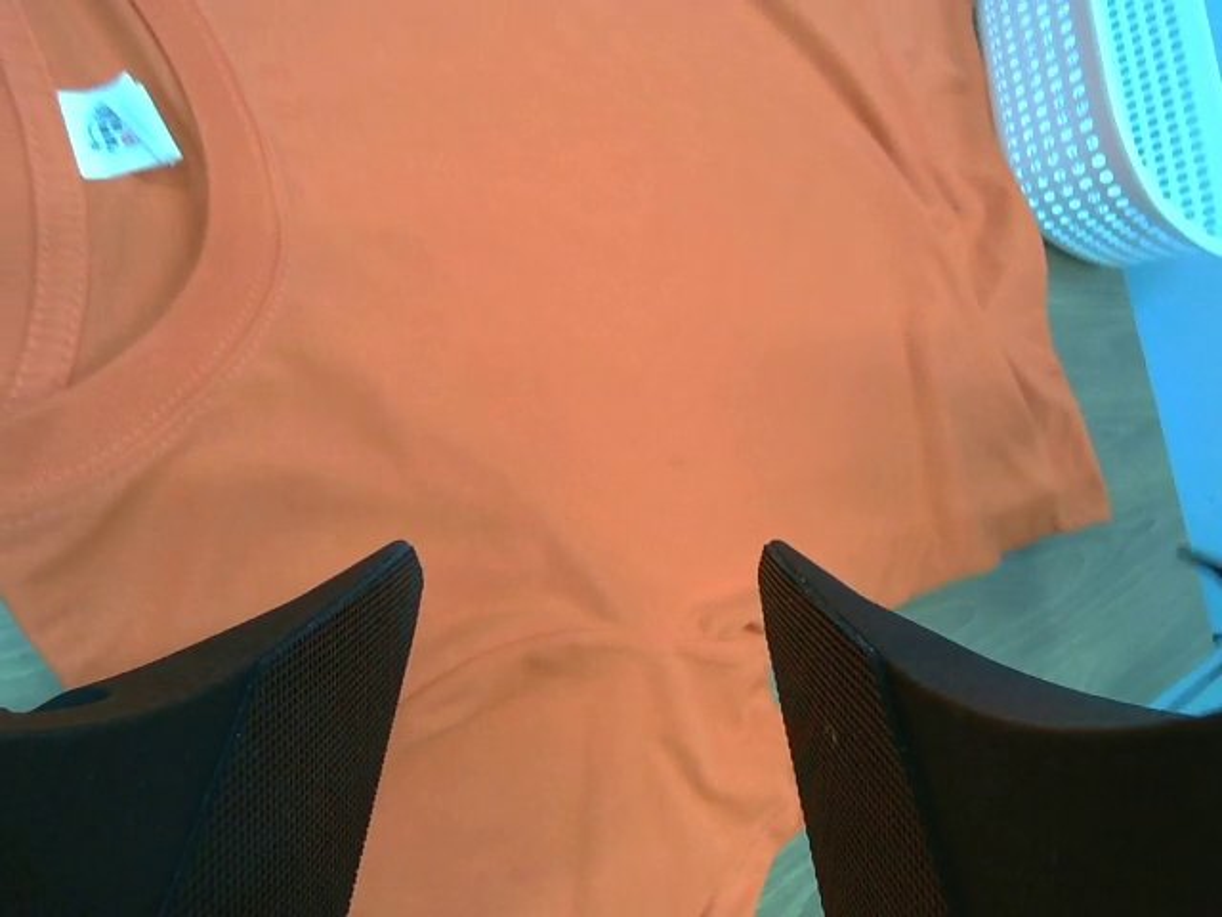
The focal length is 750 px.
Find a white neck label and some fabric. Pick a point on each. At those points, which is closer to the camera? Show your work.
White neck label: pixel (117, 128), depth ≈ 21.1 cm
Fabric: pixel (592, 297), depth ≈ 30.2 cm
Compare the depths: 21.1 < 30.2
Answer: white neck label
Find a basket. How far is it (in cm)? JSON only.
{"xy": [1104, 86], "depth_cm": 45.4}
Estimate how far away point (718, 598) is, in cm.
31.2
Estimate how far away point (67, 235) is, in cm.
20.1
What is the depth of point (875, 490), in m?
0.389
